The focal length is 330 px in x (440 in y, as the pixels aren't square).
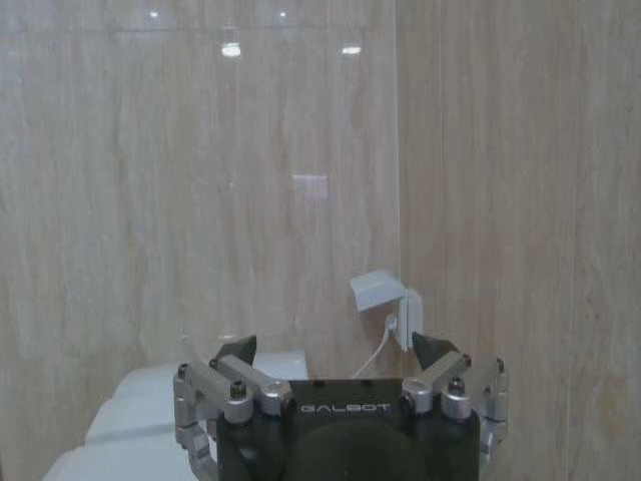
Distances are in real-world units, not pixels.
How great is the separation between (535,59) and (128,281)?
0.805m

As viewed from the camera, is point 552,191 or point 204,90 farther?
point 204,90

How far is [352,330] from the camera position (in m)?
0.763

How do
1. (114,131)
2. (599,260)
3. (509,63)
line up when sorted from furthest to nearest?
1. (114,131)
2. (509,63)
3. (599,260)

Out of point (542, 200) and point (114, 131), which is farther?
point (114, 131)

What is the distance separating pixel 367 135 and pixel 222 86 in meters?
0.342

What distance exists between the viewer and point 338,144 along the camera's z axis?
0.762m

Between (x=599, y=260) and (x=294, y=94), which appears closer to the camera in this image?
(x=599, y=260)

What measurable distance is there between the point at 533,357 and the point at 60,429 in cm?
94.9

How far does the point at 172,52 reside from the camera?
0.723 m

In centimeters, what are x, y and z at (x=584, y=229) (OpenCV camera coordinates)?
(24.7, -1.0, 30.5)

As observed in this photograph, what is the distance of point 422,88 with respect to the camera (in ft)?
2.068

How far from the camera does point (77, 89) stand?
2.293 ft

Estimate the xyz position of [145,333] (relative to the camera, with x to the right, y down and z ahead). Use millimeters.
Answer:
(-410, 154, 741)

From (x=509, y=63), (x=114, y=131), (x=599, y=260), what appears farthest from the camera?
(x=114, y=131)

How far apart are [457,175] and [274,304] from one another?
448mm

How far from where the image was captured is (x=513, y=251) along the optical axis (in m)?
0.393

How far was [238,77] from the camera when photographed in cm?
73.6

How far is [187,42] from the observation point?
725mm

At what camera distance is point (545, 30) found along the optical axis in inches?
13.59

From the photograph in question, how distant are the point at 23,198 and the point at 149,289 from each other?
0.951 feet

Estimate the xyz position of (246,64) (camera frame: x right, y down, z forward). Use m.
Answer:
(-0.175, -0.306, 0.737)

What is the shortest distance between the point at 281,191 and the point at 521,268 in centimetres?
51.0
